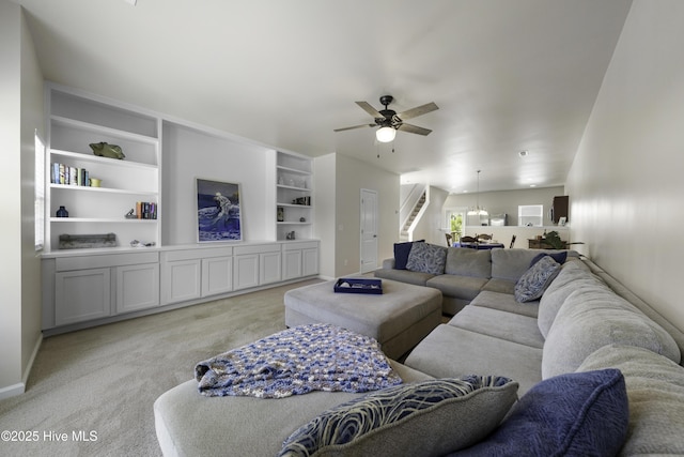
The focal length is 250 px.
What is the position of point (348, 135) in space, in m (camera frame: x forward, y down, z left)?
(4.25, -1.55, -0.12)

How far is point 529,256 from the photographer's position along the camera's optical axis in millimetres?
3289

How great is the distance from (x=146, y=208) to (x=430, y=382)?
402cm

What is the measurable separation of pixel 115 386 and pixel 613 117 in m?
4.53

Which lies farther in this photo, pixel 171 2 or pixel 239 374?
pixel 171 2

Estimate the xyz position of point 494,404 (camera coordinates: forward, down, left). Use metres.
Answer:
(0.61, 0.42, -0.37)

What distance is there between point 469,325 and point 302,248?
12.4 ft

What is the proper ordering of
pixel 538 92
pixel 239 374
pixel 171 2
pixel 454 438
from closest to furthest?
pixel 454 438
pixel 239 374
pixel 171 2
pixel 538 92

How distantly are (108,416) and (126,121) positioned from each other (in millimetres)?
3511

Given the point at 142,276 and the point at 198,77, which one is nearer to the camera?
the point at 198,77

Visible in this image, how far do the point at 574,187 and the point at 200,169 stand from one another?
24.3 ft

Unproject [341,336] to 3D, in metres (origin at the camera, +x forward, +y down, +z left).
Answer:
(1.56, 0.66, 0.00)

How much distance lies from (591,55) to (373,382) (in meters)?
3.22

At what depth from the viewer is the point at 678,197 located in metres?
1.12

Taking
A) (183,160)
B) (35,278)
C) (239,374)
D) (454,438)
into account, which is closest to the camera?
(454,438)

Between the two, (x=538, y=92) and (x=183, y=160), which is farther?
(x=183, y=160)

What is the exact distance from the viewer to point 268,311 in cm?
341

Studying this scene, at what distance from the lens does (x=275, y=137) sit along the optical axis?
441 centimetres

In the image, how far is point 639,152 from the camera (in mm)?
1565

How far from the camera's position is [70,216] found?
3021 millimetres

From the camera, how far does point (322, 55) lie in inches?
89.5

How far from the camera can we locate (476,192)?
11.0 m

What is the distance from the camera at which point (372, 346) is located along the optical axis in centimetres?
147
